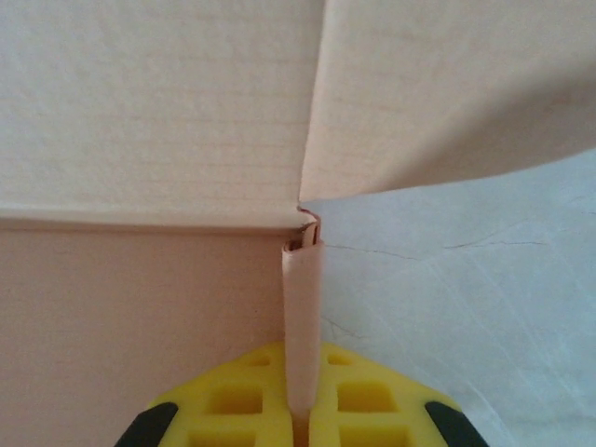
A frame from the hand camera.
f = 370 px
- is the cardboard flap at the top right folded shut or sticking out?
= It's sticking out, not folded shut.
- Is point (x=459, y=281) nearer to the camera than point (x=362, y=362), or the other way round?
= point (x=362, y=362)
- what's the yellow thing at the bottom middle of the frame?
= It looks like the gripper's own yellow fingers, with rectangular recesses in them.
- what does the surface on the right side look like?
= pale grey, with thin cracks and scratches
